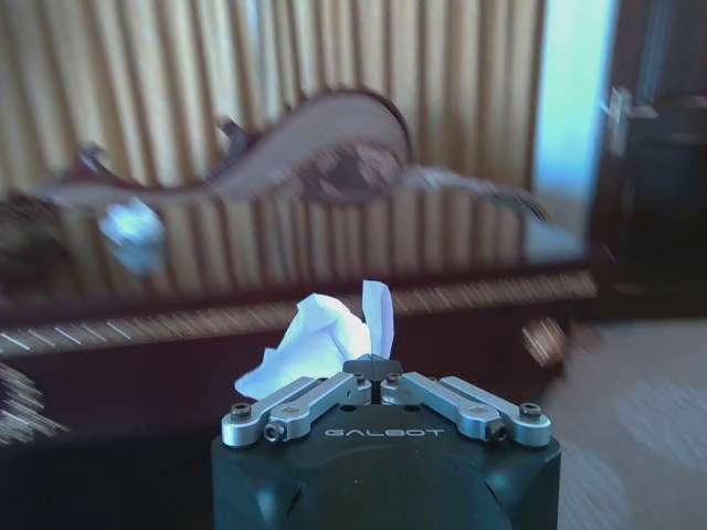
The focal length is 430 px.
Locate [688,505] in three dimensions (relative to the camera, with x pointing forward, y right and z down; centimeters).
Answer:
(107.7, 85.0, 59.5)

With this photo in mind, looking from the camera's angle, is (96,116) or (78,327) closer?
(78,327)

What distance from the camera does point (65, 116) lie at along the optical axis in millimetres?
2210

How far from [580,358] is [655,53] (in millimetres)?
1199

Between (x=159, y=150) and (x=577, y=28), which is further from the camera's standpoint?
(x=159, y=150)

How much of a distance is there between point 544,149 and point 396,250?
2026 mm

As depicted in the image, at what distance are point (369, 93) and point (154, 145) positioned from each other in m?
1.211

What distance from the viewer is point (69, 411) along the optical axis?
40.1 centimetres

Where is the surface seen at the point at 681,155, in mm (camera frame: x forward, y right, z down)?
(1725, 1337, -455)

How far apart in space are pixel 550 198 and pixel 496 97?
780mm

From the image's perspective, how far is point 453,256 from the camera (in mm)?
451

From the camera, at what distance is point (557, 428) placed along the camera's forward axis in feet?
4.420

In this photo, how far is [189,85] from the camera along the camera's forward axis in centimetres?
223.9

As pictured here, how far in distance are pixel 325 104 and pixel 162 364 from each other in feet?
5.502

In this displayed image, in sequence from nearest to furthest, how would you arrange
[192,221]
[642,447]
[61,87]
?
[192,221] < [642,447] < [61,87]

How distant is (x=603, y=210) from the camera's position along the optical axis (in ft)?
5.968

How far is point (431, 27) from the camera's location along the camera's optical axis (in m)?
2.369

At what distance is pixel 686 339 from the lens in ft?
5.922

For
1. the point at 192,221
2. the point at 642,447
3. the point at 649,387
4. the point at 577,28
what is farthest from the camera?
the point at 577,28

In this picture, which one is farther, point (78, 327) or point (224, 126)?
point (224, 126)

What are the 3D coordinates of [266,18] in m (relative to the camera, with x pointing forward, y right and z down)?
(2.199, -0.423, -1.282)

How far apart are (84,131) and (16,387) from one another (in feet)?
7.545

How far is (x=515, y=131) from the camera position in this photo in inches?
102.86
